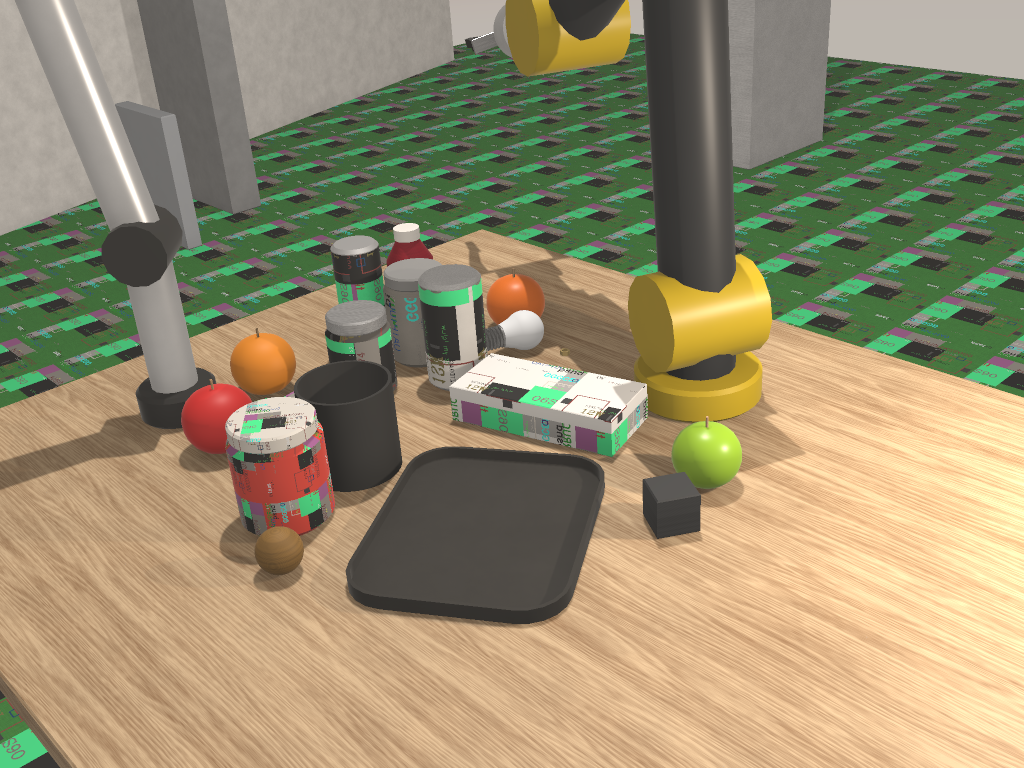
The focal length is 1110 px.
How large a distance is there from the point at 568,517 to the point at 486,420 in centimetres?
18.4

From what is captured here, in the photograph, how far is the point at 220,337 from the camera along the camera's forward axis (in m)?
1.35

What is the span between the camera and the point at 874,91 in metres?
5.01

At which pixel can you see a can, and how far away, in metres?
(452,322), 1.146 metres

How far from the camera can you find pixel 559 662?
2.638 ft

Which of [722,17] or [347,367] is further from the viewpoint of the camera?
[347,367]

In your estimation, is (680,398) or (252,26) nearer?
(680,398)

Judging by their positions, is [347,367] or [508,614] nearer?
[508,614]

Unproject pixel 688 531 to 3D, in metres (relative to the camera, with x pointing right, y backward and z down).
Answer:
(0.148, -0.931, 0.123)

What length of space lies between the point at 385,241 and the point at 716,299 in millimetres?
2721

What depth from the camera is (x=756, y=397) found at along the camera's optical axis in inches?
43.65

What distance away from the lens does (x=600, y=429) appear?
1.04 meters

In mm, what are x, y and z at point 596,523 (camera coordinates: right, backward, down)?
(72, -955, 120)

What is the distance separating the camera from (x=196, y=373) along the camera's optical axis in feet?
3.83

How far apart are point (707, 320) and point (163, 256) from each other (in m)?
0.53

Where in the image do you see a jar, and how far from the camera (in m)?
(279, 465), 0.925 m

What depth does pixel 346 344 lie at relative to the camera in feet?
3.73

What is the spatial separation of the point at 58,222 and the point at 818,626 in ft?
12.66

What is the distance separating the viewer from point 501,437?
1095 millimetres
